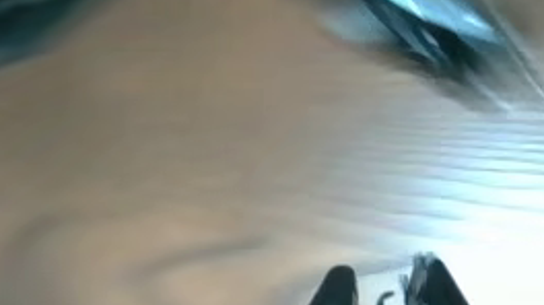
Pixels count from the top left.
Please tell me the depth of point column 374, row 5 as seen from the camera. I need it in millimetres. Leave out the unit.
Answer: 281
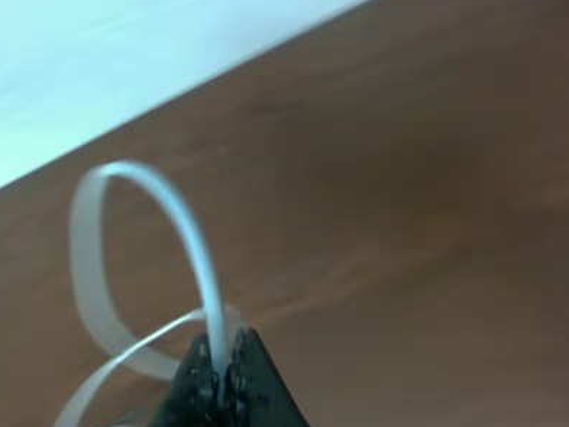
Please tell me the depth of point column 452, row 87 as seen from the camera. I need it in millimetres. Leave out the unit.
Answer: 565
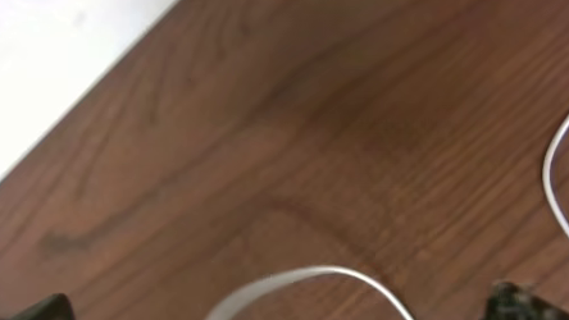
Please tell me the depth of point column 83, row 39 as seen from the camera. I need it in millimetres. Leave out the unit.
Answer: 270
